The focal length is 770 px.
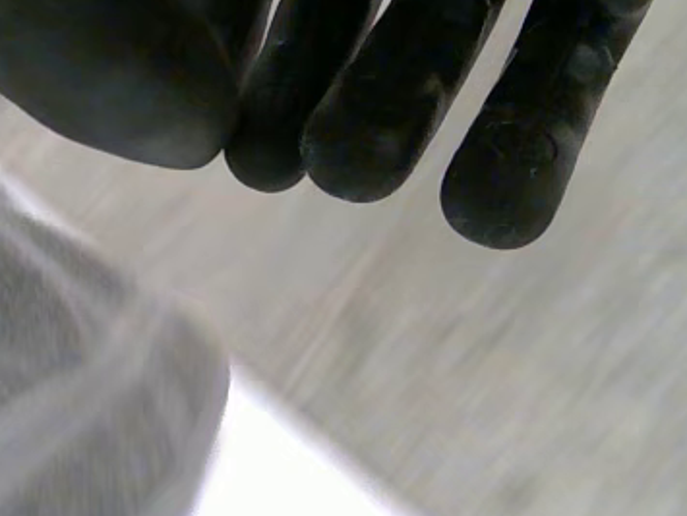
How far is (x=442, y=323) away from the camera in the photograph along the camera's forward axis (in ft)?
2.098

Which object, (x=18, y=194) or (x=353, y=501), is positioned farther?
(x=18, y=194)

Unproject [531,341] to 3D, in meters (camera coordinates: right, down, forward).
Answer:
(0.143, 0.064, 0.608)

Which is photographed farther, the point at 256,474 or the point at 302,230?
the point at 302,230

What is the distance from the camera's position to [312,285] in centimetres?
69.4

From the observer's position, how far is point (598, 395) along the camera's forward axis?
583 mm

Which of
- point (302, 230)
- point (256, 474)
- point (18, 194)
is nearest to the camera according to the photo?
point (256, 474)

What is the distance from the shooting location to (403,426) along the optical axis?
0.643 metres

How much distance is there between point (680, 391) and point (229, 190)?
424 mm

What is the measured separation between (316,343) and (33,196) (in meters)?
0.411

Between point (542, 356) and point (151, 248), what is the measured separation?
0.400 m

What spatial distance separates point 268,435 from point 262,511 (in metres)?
0.112

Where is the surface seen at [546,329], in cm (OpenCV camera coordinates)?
(15.4, 5.5, 60.4)

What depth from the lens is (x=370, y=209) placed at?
2.227 feet

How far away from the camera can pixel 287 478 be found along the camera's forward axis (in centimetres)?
58.3

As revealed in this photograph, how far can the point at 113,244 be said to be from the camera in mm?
800

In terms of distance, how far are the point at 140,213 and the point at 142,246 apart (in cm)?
3.5

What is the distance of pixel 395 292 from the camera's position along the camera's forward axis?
2.166 ft

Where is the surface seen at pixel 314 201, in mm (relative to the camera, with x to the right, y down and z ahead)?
(-28, -52, 704)

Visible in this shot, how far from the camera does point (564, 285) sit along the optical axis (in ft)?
1.978

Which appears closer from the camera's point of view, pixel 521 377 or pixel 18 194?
pixel 521 377

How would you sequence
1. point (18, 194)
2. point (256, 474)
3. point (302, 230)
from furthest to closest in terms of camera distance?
point (18, 194)
point (302, 230)
point (256, 474)

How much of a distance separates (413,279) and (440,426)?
4.82 inches
